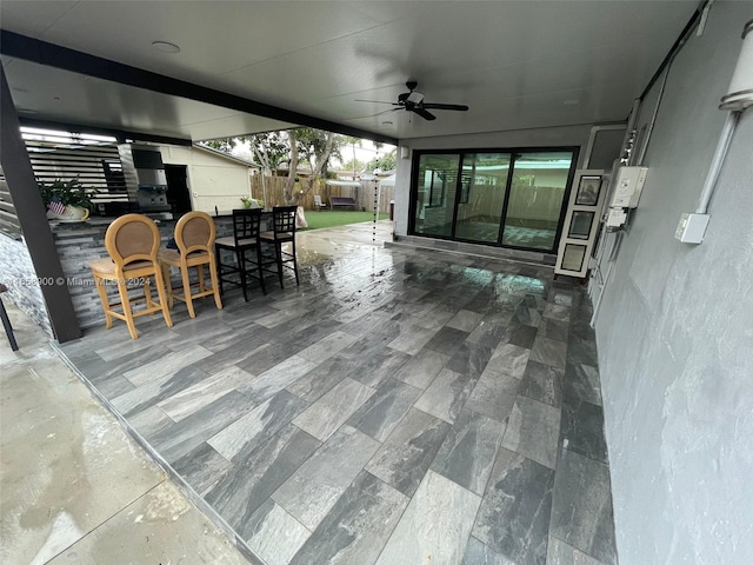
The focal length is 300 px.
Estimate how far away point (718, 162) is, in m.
1.171
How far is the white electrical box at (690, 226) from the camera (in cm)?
118.5
